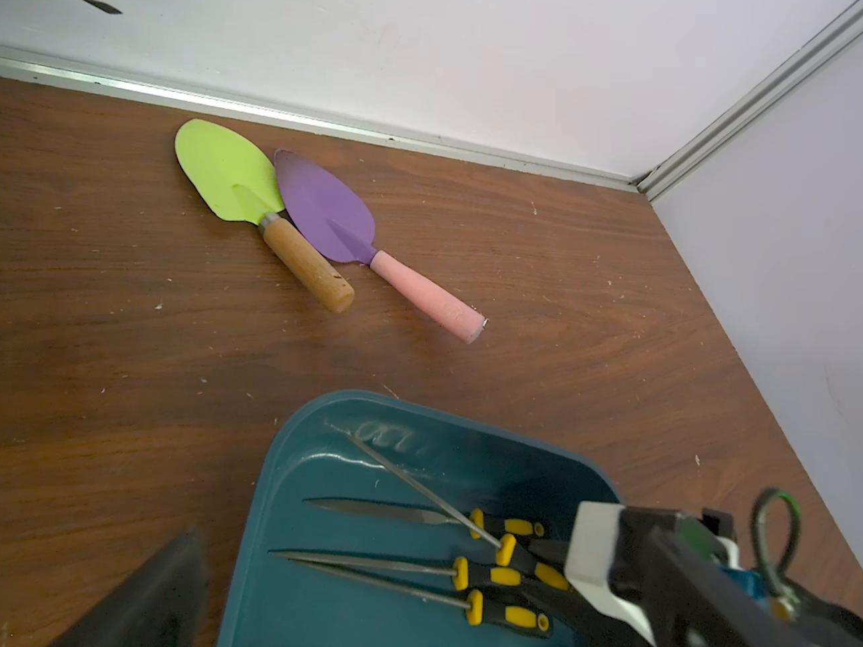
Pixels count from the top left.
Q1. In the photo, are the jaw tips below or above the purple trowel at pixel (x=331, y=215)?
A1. below

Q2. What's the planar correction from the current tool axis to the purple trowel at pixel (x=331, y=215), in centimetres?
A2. left by 7.2, then down by 3.2

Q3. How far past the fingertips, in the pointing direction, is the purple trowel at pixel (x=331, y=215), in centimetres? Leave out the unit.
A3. 29.8

